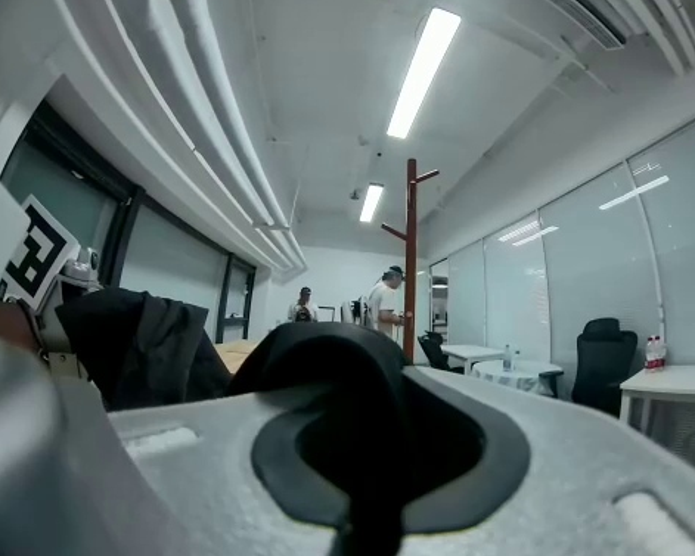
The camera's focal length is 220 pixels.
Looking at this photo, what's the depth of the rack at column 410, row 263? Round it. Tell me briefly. Roughly 0.7 m.
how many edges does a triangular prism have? nine edges
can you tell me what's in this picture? it's a wide-angle view of a bright white office-like room with two people in the back, a tall stand with pegs, tables and black chairs on the right, and a dark piece of equipment close to the camera.
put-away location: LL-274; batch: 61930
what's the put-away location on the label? LL-274
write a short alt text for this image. fisheye view of a white room with ceiling lights, frosted glass panels, office furniture and two people in the background.
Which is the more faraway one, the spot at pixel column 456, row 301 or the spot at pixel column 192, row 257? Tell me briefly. The spot at pixel column 456, row 301 sits farther back.
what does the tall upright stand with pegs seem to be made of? it seems to be made of reddish-brown wood.
